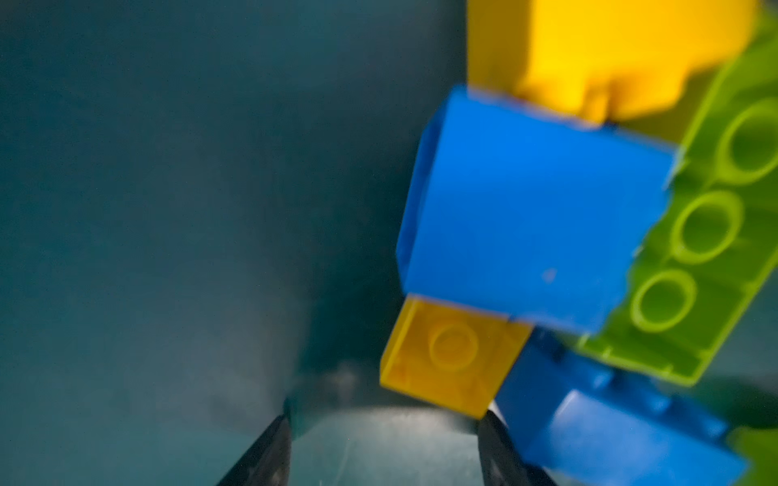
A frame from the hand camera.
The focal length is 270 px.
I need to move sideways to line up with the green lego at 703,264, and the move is 2.8 in right.
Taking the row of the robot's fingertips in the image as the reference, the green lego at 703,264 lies above it.
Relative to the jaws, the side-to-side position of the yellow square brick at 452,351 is 0.8 in right.
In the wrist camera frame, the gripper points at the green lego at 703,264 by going up.
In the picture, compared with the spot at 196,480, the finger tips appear higher.
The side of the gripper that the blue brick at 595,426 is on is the right.
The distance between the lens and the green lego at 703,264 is 2.4 in.
